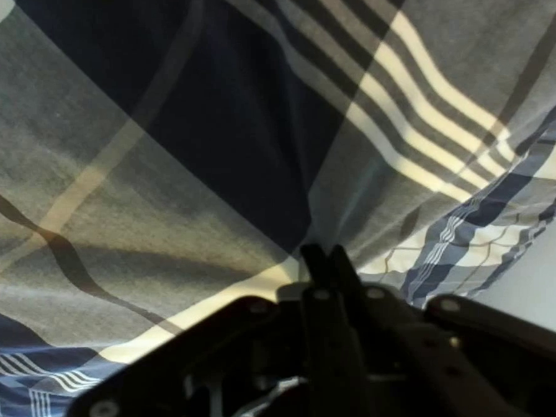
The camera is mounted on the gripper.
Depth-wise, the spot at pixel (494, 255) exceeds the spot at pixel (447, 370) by 111.2 cm.
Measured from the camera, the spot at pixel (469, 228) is 105.2 cm away.
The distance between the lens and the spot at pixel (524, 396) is 11.0 cm.
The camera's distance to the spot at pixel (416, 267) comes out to 109.7 cm.
